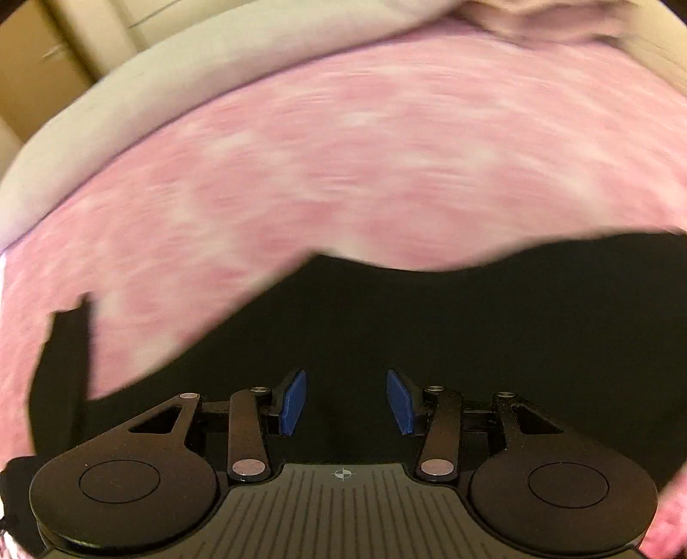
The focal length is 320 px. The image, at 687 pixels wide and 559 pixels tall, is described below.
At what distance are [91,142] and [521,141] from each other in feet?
2.466

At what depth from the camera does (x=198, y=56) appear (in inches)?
16.72

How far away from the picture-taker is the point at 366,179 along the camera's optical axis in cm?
30.8

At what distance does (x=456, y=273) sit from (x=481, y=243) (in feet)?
0.179

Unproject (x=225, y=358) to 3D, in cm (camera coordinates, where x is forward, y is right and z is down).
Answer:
(23.0, -8.9, 4.2)

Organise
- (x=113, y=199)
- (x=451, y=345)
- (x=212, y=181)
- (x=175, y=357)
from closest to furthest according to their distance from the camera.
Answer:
(x=451, y=345)
(x=175, y=357)
(x=212, y=181)
(x=113, y=199)

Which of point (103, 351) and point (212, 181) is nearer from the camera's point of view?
point (103, 351)

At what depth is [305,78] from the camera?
44.7 centimetres

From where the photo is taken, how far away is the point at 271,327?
0.233 metres

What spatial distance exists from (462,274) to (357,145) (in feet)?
0.702

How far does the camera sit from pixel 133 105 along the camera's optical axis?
43.7cm

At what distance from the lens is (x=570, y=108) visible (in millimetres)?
299

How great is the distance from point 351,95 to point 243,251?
280mm

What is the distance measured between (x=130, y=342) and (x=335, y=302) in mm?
231

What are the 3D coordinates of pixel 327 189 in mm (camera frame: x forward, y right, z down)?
(316, -16, -114)

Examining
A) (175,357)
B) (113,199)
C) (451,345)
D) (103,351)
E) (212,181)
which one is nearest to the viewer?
(451,345)

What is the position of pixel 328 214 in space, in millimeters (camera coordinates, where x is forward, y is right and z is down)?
(297, -15, -82)

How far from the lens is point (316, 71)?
17.75 inches

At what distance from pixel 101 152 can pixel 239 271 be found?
517mm

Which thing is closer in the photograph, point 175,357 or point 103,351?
point 175,357

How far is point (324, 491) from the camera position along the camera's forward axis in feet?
0.171

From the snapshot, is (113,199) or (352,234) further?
(113,199)

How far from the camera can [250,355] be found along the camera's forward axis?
226mm
